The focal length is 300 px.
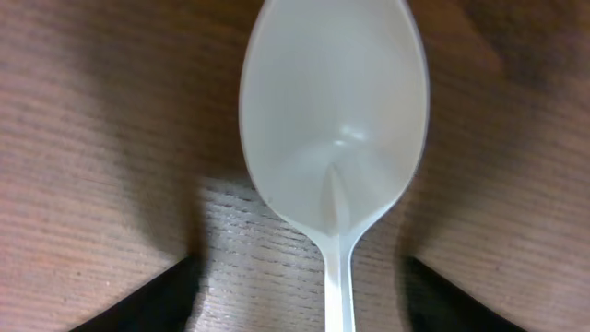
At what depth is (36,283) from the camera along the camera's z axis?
0.319ft

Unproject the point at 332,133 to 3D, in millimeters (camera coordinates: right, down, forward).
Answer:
(8, -7, 67)

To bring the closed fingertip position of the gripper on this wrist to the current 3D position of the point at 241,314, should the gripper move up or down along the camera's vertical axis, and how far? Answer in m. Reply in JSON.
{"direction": "down", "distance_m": 0.021}

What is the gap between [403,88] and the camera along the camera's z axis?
6.3cm

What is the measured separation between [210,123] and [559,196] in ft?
0.334

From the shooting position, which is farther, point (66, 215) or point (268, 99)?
point (66, 215)

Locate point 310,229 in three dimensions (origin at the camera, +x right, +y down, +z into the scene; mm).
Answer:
(3, 16, 78)

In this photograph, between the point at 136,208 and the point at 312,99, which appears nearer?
the point at 312,99

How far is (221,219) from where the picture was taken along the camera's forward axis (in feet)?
0.286

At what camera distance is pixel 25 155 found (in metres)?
0.074

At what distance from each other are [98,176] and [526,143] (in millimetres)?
114

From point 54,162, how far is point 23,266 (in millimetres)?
44

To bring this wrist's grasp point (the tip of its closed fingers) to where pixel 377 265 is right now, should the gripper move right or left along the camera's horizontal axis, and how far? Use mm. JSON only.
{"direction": "right", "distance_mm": 28}

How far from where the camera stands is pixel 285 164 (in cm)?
7.0

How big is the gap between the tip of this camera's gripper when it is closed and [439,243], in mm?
48

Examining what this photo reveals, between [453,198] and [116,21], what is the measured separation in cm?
9.5

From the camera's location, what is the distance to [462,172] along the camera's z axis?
3.24 inches

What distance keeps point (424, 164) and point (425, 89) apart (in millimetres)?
24

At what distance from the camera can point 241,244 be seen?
92 mm

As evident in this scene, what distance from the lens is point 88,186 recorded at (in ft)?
0.261

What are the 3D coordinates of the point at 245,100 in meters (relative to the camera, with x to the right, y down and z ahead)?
(-0.011, -0.014, 0.063)

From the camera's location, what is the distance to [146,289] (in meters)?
0.070

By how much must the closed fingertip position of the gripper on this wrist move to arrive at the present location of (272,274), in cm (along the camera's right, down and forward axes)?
(-0.7, 0.2, 0.4)

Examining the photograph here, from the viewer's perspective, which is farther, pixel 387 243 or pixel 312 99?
pixel 387 243

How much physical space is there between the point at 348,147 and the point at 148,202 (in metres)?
0.057
